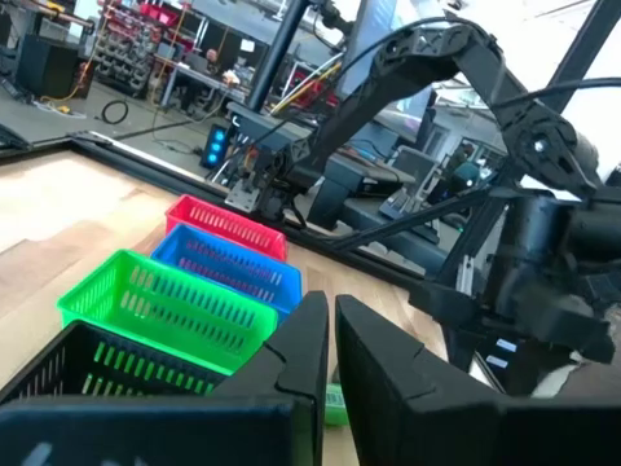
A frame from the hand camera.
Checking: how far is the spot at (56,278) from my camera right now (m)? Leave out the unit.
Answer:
0.397
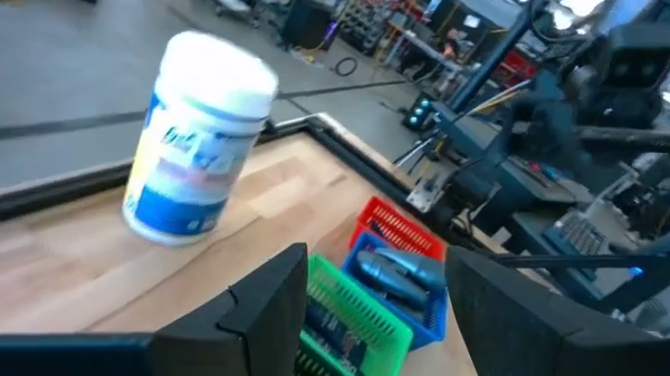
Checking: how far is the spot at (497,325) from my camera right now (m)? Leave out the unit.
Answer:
0.075
